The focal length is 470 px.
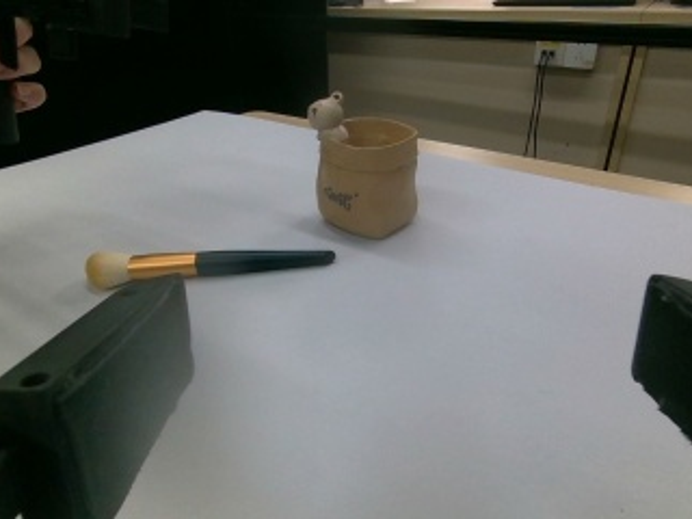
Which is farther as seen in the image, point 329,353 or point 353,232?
point 353,232

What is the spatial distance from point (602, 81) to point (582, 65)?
7.4 cm

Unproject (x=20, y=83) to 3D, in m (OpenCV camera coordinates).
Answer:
(-0.208, -0.113, 0.308)

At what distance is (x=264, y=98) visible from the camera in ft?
4.363

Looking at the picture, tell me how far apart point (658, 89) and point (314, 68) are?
1001 millimetres

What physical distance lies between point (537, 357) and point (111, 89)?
1000 mm

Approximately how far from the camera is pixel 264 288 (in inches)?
12.73

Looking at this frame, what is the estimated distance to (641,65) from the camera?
126.6 centimetres

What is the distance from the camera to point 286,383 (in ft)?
0.812

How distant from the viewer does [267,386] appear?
0.247 meters

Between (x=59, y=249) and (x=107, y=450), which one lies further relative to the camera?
(x=59, y=249)

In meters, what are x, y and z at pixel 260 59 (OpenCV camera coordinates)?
(-0.230, -0.543, 1.281)

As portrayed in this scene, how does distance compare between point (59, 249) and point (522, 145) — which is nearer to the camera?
point (59, 249)

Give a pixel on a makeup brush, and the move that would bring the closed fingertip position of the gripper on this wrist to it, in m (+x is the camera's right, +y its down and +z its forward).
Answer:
(206,260), offset (-0.112, -0.008, 0.222)

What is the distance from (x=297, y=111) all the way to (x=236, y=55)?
0.919 ft

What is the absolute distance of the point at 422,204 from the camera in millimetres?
422

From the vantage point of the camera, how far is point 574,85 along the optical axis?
1.377 m

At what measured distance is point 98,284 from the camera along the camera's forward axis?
0.328 m
